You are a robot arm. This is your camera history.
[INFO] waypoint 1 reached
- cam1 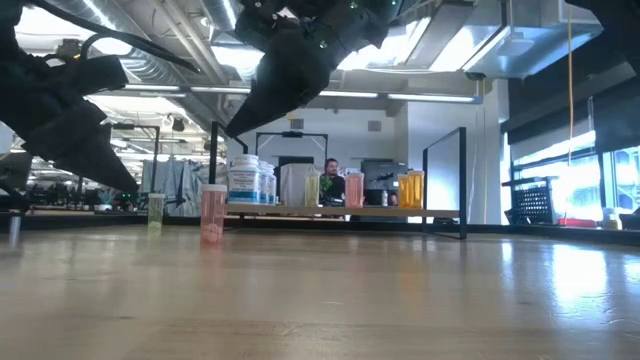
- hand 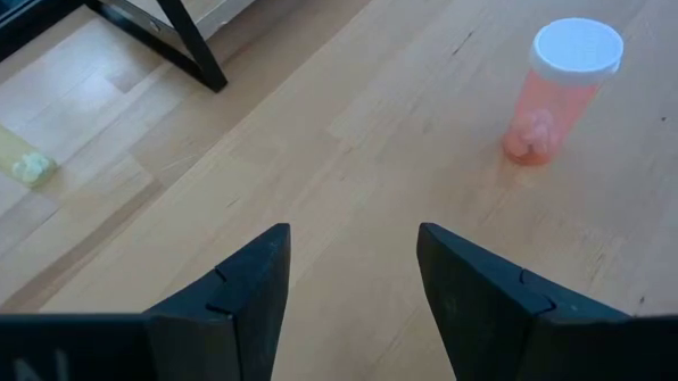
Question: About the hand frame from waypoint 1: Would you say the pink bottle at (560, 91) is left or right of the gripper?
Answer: right

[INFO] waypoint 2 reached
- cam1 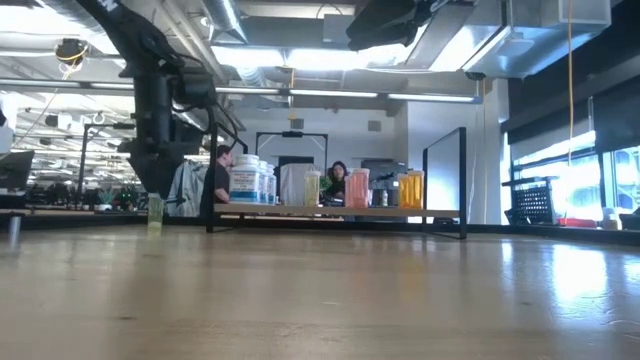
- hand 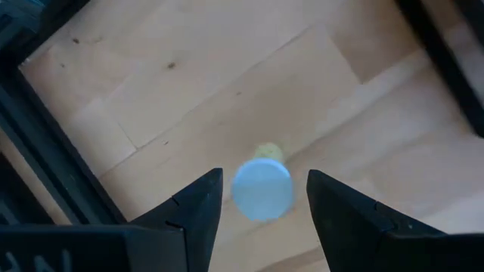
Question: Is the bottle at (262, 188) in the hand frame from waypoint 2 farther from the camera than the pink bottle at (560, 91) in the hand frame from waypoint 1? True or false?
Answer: False.

